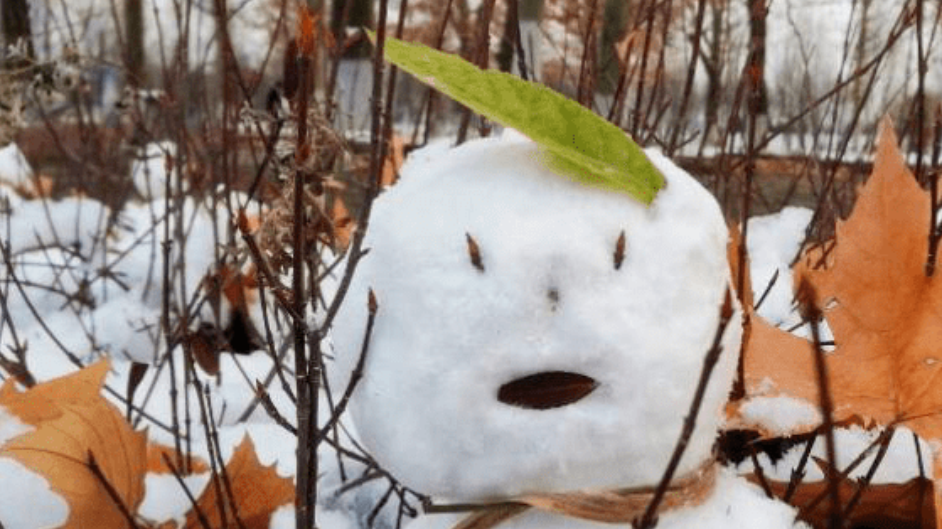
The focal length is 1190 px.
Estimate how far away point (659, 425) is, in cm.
32.5
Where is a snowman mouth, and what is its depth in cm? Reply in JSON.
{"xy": [546, 390], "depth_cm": 31.9}
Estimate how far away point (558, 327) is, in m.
0.316
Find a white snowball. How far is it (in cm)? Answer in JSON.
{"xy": [536, 312], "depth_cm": 31.5}
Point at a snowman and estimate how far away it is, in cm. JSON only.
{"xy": [578, 438], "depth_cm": 32.2}
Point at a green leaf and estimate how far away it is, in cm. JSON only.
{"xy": [536, 120], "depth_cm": 32.4}
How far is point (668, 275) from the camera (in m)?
0.323
